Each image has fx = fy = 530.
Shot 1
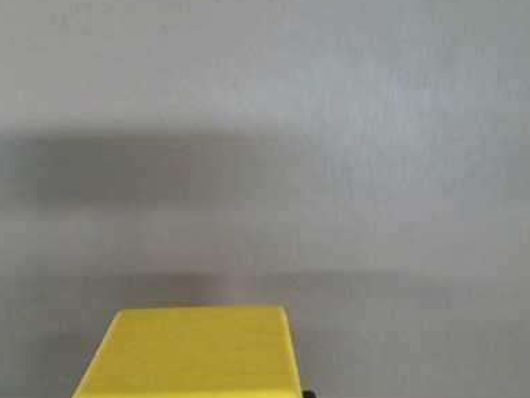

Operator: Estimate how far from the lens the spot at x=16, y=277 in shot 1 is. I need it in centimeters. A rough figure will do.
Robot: 21 centimeters.
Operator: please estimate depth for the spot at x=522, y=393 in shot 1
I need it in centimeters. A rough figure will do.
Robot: 22 centimeters.
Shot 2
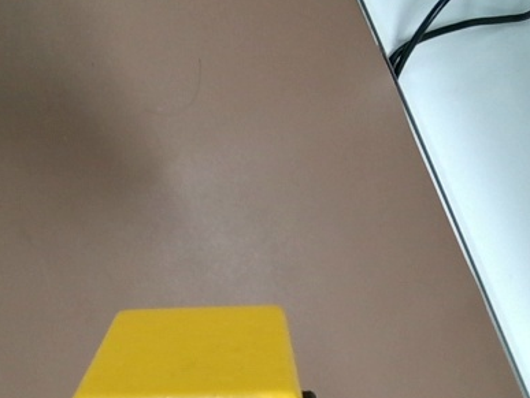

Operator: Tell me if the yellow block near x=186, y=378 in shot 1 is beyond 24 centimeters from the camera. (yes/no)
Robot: No.
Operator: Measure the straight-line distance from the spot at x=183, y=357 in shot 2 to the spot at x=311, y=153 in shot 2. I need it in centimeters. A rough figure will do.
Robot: 32 centimeters.
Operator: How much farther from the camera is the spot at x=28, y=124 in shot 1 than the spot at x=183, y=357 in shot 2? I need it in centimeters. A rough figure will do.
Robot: 7 centimeters.
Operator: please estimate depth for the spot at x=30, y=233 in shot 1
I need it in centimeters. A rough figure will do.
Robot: 21 centimeters.
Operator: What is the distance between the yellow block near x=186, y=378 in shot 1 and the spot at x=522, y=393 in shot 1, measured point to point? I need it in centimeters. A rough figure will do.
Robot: 17 centimeters.
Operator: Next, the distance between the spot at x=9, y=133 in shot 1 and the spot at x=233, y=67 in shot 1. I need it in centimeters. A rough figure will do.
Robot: 9 centimeters.
